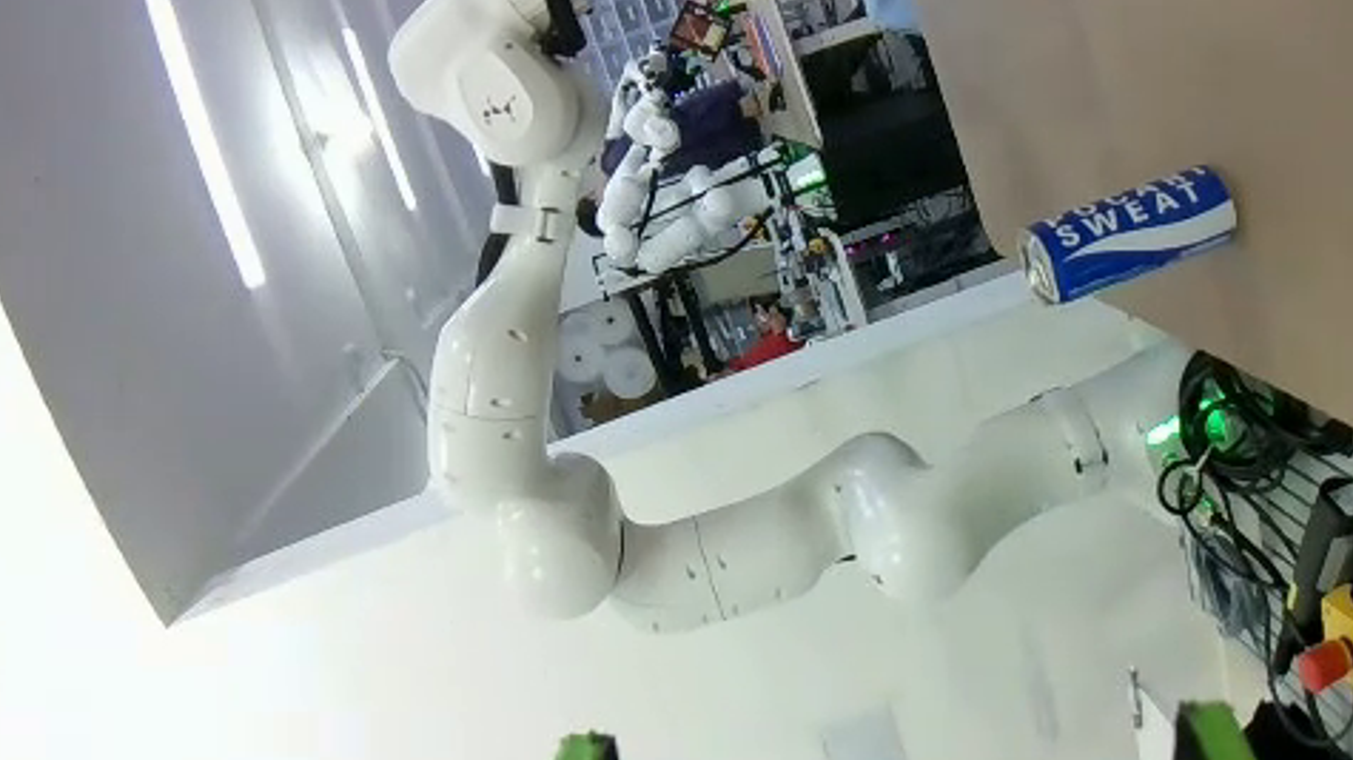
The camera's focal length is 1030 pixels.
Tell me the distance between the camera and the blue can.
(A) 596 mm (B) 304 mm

A

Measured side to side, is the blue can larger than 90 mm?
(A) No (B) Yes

A

